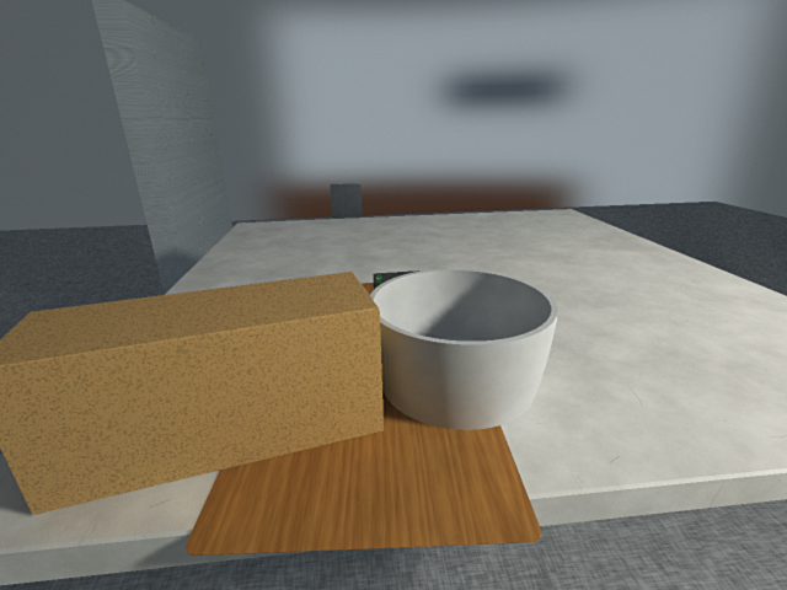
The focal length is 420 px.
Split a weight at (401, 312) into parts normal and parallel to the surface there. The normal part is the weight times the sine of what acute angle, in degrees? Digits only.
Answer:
6
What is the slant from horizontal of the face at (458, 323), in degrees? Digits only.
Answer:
81
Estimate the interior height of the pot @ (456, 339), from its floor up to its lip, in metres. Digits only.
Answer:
0.07
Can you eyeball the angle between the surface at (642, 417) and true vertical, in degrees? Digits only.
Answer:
90
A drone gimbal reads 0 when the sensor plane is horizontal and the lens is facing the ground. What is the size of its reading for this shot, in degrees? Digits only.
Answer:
67
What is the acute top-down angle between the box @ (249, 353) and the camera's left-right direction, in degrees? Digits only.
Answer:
18
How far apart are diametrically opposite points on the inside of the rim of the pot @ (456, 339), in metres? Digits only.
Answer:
0.15
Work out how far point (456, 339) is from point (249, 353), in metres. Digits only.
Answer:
0.24
